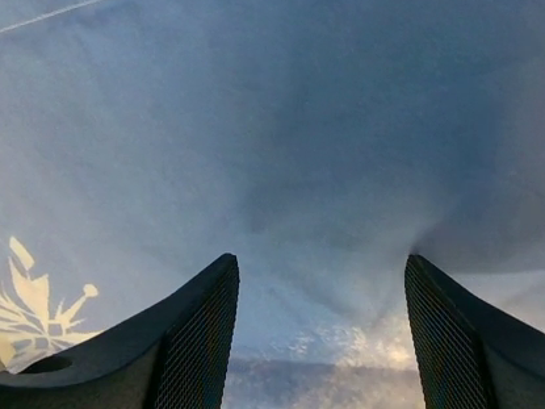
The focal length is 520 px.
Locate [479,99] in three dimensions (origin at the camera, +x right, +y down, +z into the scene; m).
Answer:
(0.045, -0.023, 0.108)

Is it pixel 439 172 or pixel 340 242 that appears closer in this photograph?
pixel 439 172

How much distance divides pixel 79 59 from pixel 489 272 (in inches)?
4.91

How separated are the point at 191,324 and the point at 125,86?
2.93 inches

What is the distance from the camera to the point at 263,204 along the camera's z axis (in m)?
0.150

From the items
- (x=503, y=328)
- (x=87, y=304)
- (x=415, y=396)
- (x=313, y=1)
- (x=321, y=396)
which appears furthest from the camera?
(x=87, y=304)

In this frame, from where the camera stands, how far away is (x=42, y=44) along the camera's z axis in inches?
5.86

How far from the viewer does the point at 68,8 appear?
0.454 feet

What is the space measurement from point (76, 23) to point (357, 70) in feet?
0.249

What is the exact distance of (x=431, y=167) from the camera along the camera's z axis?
122 mm

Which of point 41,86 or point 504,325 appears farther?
point 41,86

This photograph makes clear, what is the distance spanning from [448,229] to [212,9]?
79 mm

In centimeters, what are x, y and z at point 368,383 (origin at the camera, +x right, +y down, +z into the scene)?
(3.3, 6.2, 17.5)

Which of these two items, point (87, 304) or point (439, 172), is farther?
point (87, 304)

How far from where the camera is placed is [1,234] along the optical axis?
211 millimetres

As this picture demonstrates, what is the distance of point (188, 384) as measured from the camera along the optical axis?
101 mm

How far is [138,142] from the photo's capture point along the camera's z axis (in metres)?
0.155

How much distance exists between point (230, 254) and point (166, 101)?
0.050 meters

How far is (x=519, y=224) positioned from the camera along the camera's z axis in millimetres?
120

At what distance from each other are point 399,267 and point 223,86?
0.224 feet

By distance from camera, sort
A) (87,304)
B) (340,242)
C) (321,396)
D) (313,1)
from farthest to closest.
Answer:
1. (87,304)
2. (321,396)
3. (340,242)
4. (313,1)

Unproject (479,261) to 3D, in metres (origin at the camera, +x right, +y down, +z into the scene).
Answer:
(0.055, 0.015, 0.131)

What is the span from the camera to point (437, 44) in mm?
105
